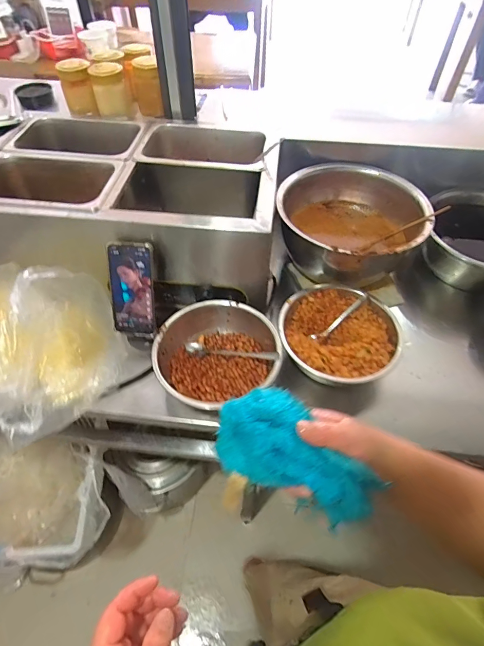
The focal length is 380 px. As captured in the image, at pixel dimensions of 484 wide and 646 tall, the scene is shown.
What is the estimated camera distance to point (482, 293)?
0.902 meters

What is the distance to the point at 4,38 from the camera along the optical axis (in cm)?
160.8

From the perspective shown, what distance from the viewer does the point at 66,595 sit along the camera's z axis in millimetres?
1176

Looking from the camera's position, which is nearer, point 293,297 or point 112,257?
point 112,257

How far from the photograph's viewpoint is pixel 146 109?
0.903m

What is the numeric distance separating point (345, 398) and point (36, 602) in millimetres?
1166

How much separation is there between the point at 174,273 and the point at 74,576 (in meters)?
1.060

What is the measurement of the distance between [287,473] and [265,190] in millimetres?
495

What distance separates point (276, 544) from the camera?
3.981 feet

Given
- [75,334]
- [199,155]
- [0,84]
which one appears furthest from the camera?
[0,84]

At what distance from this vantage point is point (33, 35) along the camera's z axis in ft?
5.378

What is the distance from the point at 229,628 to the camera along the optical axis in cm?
111.6

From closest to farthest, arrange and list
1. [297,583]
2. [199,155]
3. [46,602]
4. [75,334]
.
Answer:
1. [75,334]
2. [297,583]
3. [199,155]
4. [46,602]

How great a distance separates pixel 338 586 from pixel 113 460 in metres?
0.714

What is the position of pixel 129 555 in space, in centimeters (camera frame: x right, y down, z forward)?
(-36.6, 75.5, 122.3)

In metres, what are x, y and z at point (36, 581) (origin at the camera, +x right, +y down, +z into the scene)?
(-0.641, 0.806, 1.174)

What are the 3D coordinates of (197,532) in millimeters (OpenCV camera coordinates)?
(-147, 685, 1235)

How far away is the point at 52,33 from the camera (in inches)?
66.07

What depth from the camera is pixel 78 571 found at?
1.200 metres

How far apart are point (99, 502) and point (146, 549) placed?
50.9 cm

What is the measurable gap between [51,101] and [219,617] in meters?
1.514

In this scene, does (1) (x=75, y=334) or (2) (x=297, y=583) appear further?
(2) (x=297, y=583)

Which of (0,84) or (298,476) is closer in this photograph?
(298,476)
